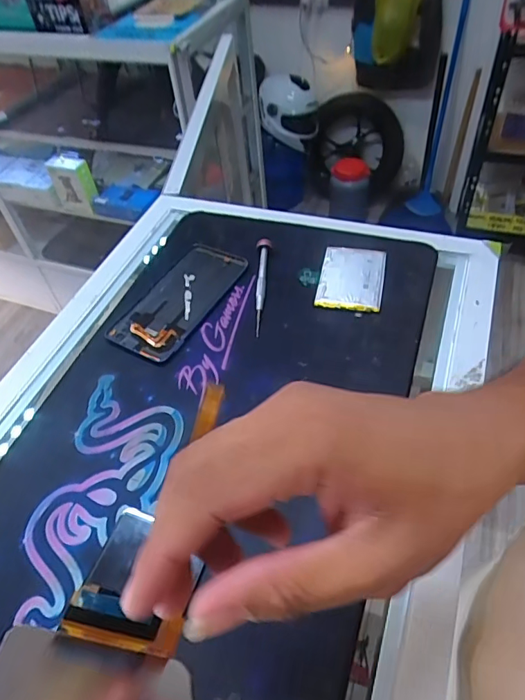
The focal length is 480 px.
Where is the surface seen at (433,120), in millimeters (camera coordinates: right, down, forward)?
(643, -862, 1807)

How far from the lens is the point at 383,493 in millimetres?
162

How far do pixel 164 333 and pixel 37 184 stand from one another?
1485 mm

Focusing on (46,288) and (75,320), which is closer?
(75,320)

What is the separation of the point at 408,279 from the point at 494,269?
89 millimetres

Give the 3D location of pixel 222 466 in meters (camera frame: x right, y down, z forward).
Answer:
(-0.014, 0.040, 0.165)

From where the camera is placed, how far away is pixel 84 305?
49.9cm

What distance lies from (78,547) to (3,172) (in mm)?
1798

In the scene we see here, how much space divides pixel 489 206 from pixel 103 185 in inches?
62.07

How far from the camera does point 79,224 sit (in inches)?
74.35

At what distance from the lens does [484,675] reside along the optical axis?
0.894 feet

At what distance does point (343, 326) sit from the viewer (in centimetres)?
44.4

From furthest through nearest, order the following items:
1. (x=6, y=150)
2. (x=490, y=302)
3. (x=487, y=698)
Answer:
1. (x=6, y=150)
2. (x=490, y=302)
3. (x=487, y=698)

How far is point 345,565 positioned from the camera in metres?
0.16

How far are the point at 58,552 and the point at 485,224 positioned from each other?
194.0cm

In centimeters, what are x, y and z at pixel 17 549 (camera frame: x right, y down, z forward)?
(-17.3, 14.1, 34.0)

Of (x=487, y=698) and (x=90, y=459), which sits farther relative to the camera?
(x=90, y=459)

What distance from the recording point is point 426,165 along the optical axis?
7.074 ft

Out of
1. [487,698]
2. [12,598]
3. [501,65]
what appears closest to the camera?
[487,698]

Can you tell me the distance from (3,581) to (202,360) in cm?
21.9

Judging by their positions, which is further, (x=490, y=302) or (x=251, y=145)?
(x=251, y=145)

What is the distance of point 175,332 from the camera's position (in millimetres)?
453

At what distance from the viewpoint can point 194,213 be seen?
1.982 ft
